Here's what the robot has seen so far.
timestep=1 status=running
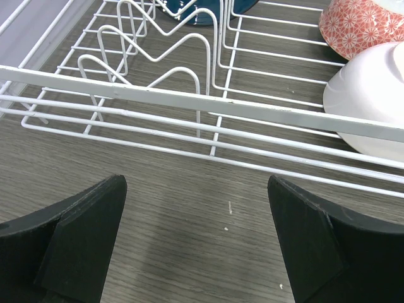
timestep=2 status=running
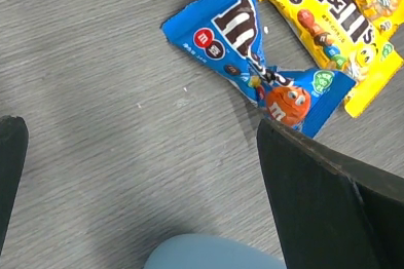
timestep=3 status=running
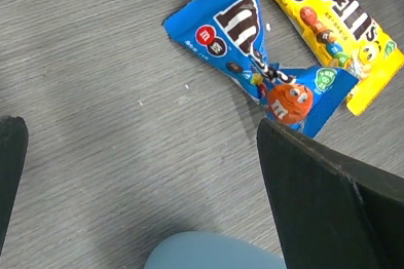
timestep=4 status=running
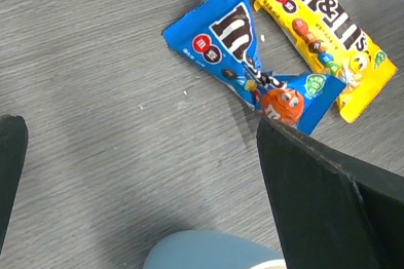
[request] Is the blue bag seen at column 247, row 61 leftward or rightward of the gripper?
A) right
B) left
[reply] A
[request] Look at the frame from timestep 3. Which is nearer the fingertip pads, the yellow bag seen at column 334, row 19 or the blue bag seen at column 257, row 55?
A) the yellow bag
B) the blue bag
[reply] B
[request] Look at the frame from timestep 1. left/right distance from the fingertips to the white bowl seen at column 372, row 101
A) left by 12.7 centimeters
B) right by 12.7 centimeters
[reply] B
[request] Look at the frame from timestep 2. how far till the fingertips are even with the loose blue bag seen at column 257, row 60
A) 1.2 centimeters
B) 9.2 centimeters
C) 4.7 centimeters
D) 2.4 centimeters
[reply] B
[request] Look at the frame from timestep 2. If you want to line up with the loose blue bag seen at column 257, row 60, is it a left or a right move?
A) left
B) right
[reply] B
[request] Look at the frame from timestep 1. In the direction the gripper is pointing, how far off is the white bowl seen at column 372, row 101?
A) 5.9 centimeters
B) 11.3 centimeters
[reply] A
